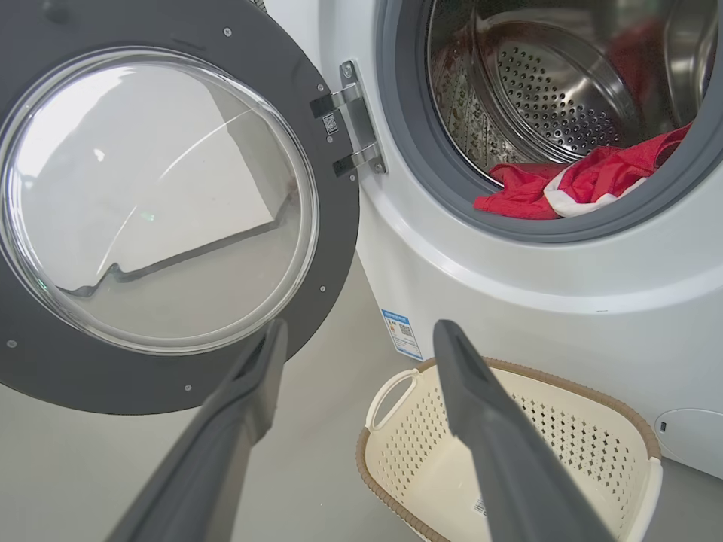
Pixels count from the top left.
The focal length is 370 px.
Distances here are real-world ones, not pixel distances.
how far away is the point at (571,343) from the point at (340,364)
Answer:
Somewhere around 43.0 cm.
Compute the depth of the point at (340,364) in camera coordinates.
Answer:
I'd say 72.1 cm.
Camera-to-point at (440,233) range?
Answer:
The point at (440,233) sits about 45.8 cm away.
Please compare the point at (571,343) and the point at (646,483) and say which is nearer to the camera.
Answer:
The point at (646,483), it seems.
quick q: the point at (355,397) farther from cam than the point at (40,328)? (Y/N)
Answer:
Y
How far does the point at (565,208) lie from the point of view of this shot?
Answer:
Looks like 34.7 cm.
